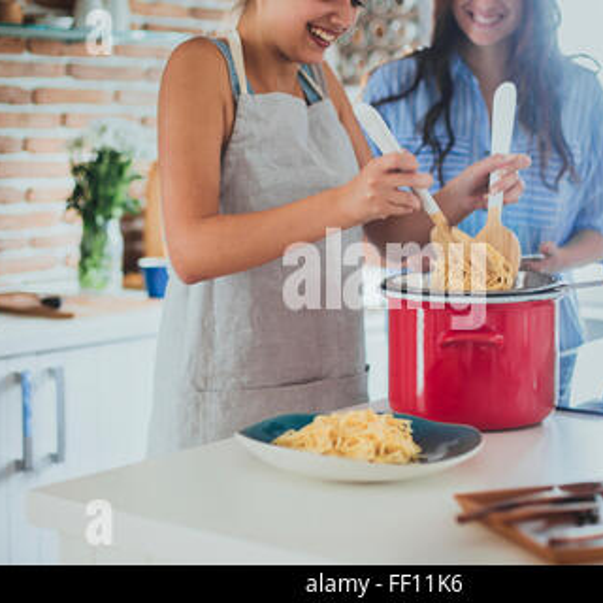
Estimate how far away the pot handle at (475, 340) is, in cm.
120.9
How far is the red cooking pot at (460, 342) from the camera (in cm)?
123.2
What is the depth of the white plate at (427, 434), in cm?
106.3
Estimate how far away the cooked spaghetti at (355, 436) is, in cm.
108.0
